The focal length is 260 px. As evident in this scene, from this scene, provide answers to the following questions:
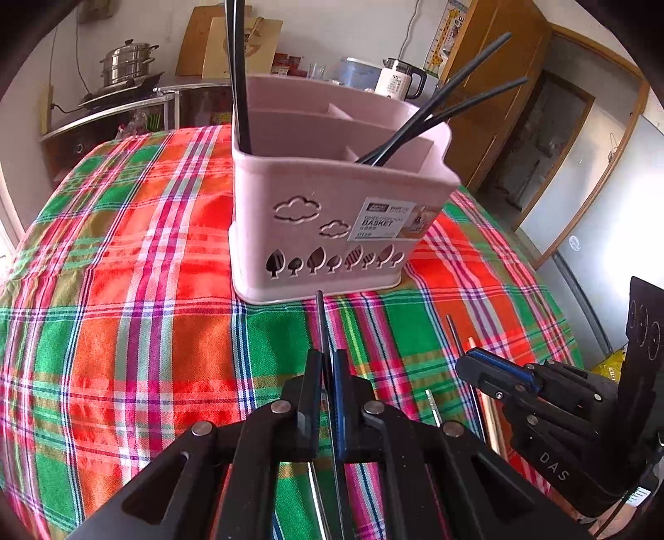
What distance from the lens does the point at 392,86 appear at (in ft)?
2.695

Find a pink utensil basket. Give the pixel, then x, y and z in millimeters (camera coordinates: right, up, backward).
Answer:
(332, 207), at (2, 45, -134)

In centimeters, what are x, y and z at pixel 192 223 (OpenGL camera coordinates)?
(-12.6, 6.2, -20.5)

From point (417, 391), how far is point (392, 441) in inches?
4.58

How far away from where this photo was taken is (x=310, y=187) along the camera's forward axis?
11.9 centimetres

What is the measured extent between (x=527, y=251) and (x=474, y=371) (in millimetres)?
2795

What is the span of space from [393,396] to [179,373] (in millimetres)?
140

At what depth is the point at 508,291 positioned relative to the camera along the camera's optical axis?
266mm

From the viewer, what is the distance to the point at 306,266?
0.563 feet

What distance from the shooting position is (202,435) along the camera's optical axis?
0.204ft

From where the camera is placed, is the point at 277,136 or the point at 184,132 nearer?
the point at 277,136

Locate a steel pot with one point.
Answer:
(126,62)

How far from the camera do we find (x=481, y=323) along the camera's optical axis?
8.75 inches

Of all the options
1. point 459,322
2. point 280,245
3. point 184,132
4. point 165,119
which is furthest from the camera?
point 165,119

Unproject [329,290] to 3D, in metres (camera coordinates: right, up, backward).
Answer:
(0.000, 0.001, -0.197)

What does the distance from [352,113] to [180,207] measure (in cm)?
18.3

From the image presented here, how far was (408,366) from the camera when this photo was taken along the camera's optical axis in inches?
6.99

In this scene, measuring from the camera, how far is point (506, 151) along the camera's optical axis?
88.34 inches

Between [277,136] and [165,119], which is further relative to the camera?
[165,119]

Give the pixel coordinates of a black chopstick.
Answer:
(319, 320)
